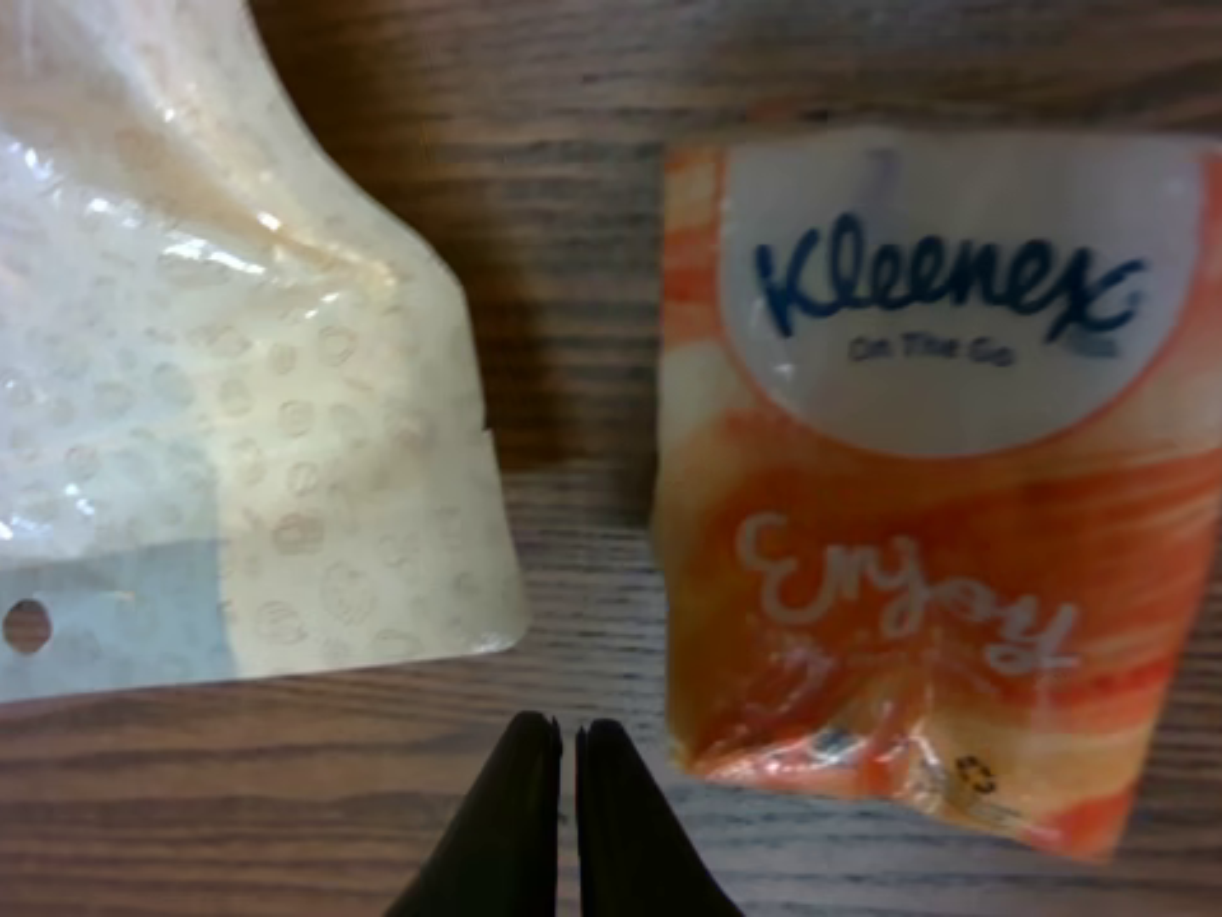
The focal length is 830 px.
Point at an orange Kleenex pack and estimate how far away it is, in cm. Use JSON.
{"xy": [971, 304], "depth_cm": 6.7}
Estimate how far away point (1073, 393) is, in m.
0.07
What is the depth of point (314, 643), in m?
0.11
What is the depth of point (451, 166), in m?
0.10
